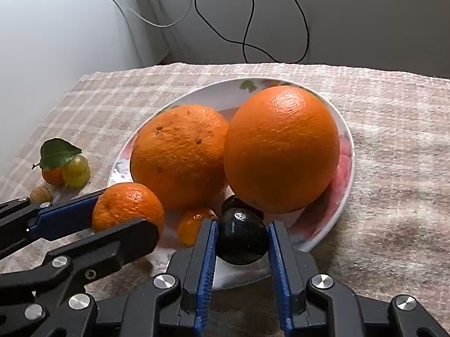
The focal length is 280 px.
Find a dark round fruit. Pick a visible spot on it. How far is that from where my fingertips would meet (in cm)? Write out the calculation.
Where the fingertips would meet: pixel (241, 235), depth ≈ 12.9 cm
Dark round fruit: pixel (242, 241), depth ≈ 11.3 cm
Ahead = object depth − fingertip depth = 11.3 − 12.9 = -1.6 cm
Right of the fingertips ≈ 0.0 cm
Down from the fingertips ≈ -0.2 cm
Distance = √(ahead² + right² + down²) = √((-1.6)² + 0.0² + (-0.2)²) = 1.6 cm
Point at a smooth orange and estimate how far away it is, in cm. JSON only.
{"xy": [282, 147], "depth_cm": 12.8}
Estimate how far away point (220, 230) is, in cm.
11.7
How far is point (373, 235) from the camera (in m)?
0.152
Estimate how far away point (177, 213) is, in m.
0.189
